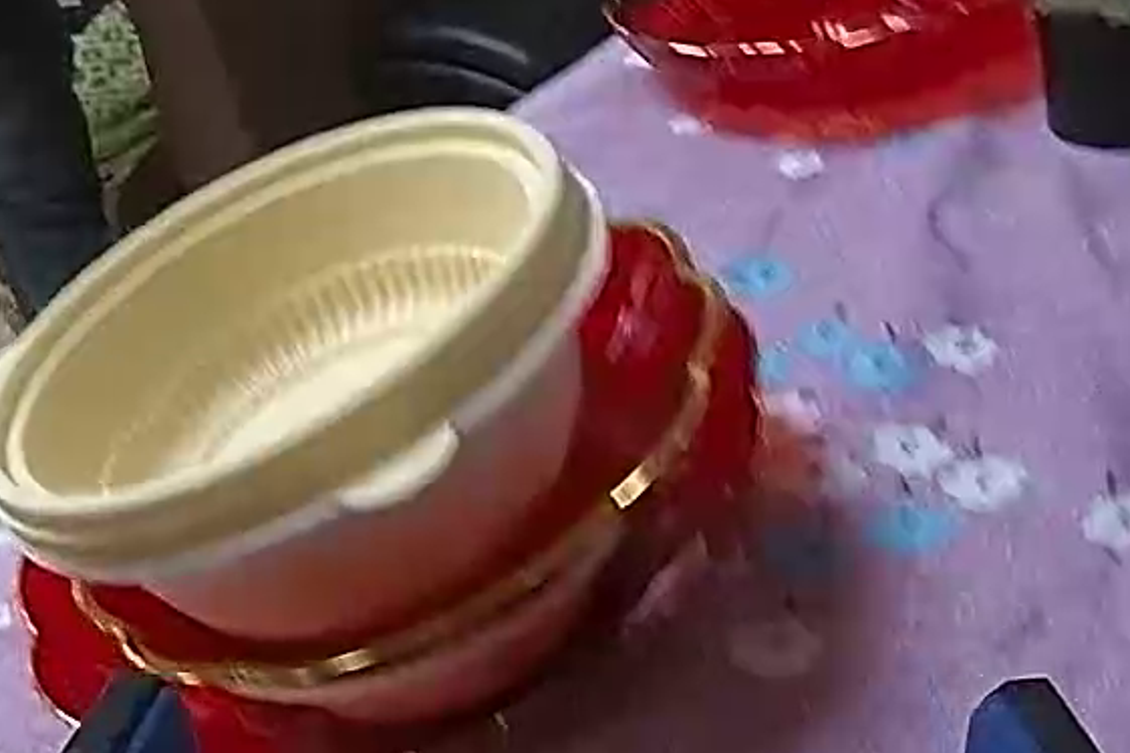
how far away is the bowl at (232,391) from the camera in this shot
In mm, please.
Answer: Approximately 319 mm.
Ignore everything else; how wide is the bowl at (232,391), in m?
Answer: Approximately 0.128 m.
